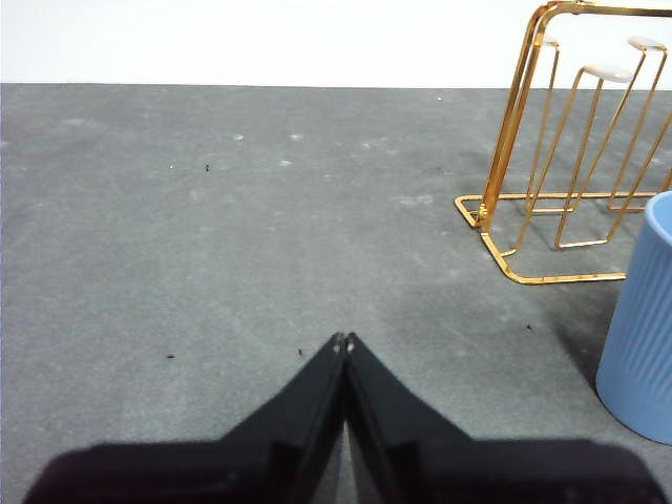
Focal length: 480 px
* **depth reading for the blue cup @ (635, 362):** 23.2 centimeters
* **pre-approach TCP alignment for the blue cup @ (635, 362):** 14.1 centimeters to the right, 6.0 centimeters down
